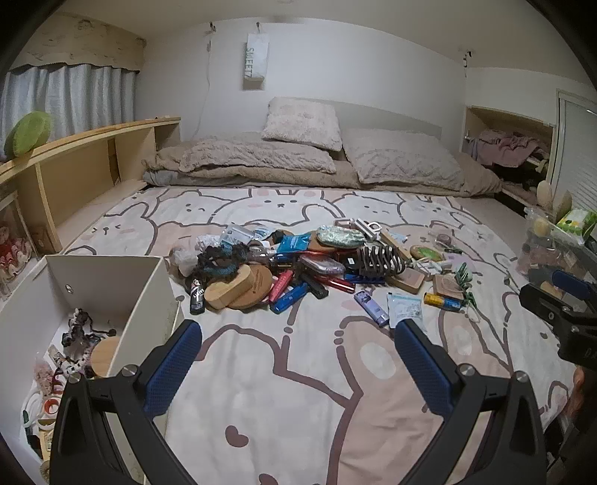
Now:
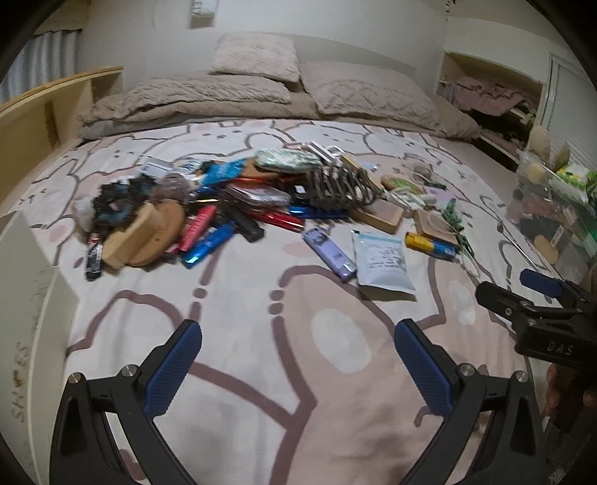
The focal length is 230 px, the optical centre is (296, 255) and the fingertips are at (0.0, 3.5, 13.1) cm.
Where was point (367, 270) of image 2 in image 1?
[395, 319]
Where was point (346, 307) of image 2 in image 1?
[381, 342]
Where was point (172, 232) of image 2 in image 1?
[265, 288]
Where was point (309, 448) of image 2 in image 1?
[358, 420]
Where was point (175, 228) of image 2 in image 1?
[267, 285]
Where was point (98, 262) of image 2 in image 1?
[200, 301]
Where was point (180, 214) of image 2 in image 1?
[269, 275]
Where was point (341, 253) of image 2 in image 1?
[379, 308]
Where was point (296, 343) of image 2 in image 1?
[351, 361]
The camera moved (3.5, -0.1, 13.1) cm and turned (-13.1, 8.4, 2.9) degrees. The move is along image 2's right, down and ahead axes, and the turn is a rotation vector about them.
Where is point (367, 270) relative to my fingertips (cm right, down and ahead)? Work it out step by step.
Match in image 1: (395, 319)
Lens distortion: too large to triangulate
Depth ≈ 23.3 cm
Right of the camera ≈ 7.5 cm
Down from the camera ≈ 1.6 cm
From the fingertips = (right, down, depth) - fingertips = (7.5, 1.6, 23.3) - (0.0, 3.5, 13.1) = (7.5, -1.9, 10.2) cm
Would the fingertips close on that exact spot? no
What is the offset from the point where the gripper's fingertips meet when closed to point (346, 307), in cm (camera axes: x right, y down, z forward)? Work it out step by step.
Match in image 1: (381, 342)
Lens distortion: too large to triangulate
Depth ≈ 20.6 cm
Right of the camera ≈ 4.7 cm
Down from the camera ≈ 4.8 cm
From the fingertips = (right, down, depth) - fingertips = (4.7, 4.8, 20.6) - (0.0, 3.5, 13.1) = (4.7, 1.3, 7.5) cm
Would the fingertips close on that exact spot? no
